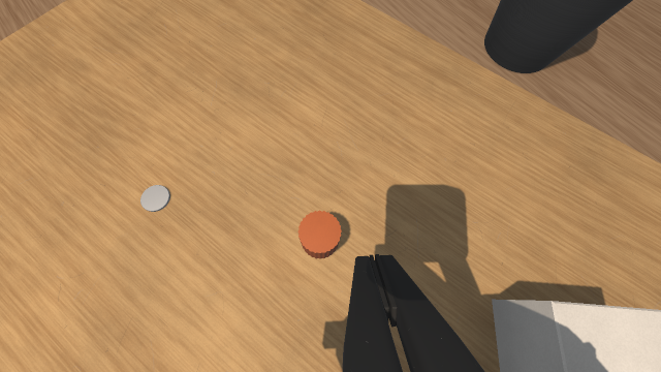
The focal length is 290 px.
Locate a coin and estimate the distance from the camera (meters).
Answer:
(155, 198), 0.190 meters

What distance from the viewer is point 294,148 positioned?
208 millimetres

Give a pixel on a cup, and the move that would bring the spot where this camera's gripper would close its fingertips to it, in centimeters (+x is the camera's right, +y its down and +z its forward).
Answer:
(542, 30), offset (12.8, -14.0, 7.6)

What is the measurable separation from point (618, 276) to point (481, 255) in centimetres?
8.6

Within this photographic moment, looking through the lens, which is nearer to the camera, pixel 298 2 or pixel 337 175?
pixel 337 175

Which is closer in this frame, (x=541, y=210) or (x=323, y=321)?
(x=323, y=321)

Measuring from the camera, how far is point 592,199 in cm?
20.0

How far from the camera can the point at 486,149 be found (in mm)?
212

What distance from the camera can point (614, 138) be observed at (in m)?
0.218

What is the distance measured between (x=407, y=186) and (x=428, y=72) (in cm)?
10.4

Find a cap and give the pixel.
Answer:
(319,234)

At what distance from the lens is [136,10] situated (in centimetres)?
25.3

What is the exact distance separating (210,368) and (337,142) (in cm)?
16.0

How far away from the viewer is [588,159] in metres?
0.211

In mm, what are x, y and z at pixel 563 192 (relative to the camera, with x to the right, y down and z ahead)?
(164, 5, 201)

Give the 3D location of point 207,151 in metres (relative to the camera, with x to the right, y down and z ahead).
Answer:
(-0.089, -0.025, 0.205)

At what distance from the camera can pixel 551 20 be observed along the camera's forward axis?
189 mm

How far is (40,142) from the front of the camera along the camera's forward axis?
0.205m

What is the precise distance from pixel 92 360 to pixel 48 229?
88 mm

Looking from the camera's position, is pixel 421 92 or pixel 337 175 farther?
pixel 421 92

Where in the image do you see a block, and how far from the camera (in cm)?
(575, 337), 12.3 cm
